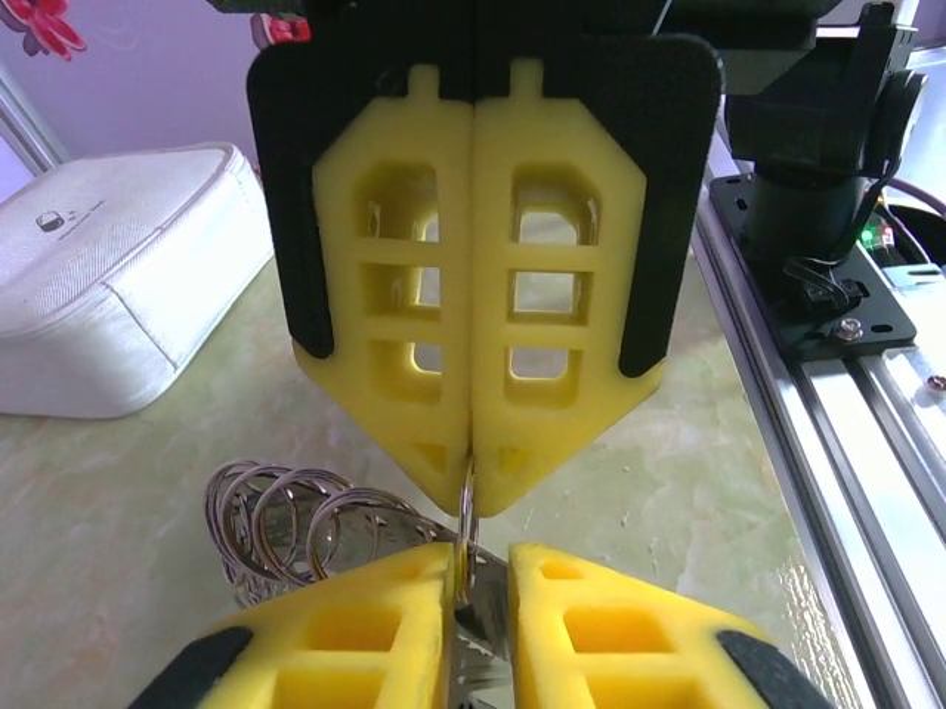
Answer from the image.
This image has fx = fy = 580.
How far must you still advance to be level with the white box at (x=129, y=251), in inches? Leave out the unit.

12.6

